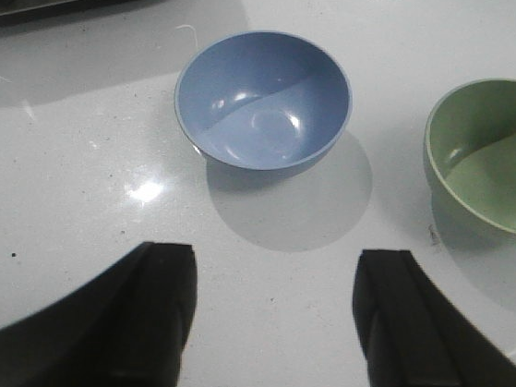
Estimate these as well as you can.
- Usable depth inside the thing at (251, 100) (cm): 5.5
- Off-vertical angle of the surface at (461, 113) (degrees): 27
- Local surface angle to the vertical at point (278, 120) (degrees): 82
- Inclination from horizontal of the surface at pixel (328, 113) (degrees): 61
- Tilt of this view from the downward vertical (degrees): 28
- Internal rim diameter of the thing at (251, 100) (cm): 13.0
